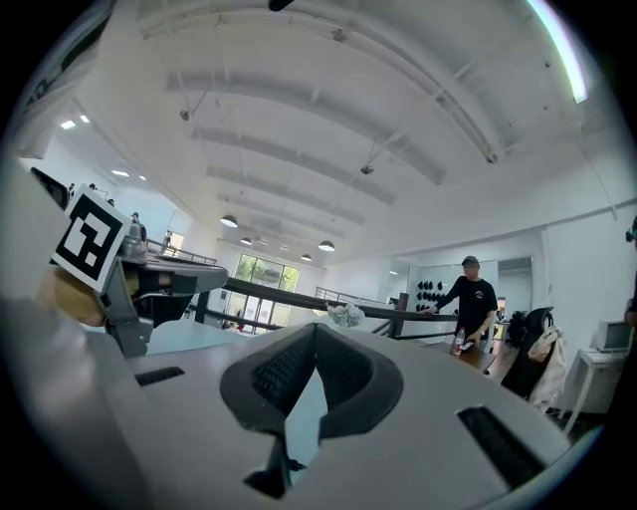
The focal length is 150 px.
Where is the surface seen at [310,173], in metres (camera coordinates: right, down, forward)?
(-0.213, -1.832, 3.343)

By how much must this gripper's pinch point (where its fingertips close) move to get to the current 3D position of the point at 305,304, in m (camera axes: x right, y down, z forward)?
(-0.080, 0.281, 0.796)

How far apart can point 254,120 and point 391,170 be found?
9.426 ft

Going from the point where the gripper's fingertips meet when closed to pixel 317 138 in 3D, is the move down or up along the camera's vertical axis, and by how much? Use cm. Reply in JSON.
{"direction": "up", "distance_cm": 215.9}

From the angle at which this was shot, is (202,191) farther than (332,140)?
Yes

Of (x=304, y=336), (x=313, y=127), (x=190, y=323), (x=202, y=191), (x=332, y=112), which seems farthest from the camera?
(x=202, y=191)

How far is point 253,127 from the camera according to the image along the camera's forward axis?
2346mm

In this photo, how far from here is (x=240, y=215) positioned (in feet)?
16.88

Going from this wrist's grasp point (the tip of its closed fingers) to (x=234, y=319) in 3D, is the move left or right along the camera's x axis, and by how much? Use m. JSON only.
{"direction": "left", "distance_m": 0.490}

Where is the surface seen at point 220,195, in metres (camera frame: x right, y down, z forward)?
(-3.294, -1.841, 4.336)

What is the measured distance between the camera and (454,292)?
122.9 centimetres

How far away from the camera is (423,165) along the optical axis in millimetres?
2225

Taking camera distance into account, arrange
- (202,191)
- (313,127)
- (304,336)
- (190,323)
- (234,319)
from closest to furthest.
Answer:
(304,336) → (190,323) → (234,319) → (313,127) → (202,191)

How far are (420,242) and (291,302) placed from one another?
286.8cm

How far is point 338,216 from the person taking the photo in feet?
14.93

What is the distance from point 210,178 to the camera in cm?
369.4

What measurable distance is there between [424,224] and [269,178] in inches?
154.39

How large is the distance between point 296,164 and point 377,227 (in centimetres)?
276.7

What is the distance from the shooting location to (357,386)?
58 millimetres

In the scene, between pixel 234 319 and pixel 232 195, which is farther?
pixel 232 195

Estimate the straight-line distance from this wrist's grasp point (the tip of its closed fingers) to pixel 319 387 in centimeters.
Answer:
51.2

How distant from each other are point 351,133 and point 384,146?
60.2 cm

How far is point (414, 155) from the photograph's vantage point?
84.62 inches

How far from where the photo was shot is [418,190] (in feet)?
9.46

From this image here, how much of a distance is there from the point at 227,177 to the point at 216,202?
1.44 meters

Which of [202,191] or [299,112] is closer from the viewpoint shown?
[299,112]

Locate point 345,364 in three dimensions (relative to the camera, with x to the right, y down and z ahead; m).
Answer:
(0.015, 0.063, 0.071)
